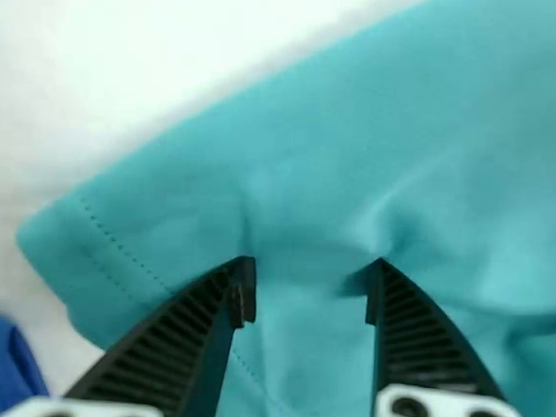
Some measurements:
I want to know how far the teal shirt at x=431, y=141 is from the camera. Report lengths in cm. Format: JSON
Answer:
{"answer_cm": 10.4}
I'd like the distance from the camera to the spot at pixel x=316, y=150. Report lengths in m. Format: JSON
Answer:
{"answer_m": 0.103}
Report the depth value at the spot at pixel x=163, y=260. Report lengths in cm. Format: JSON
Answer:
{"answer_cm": 11.1}
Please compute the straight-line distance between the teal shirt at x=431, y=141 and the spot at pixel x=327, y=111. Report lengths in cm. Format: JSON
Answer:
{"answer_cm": 2.7}
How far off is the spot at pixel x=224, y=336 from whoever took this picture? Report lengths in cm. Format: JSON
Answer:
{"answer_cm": 10.9}
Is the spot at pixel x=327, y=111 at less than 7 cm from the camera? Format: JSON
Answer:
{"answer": false}
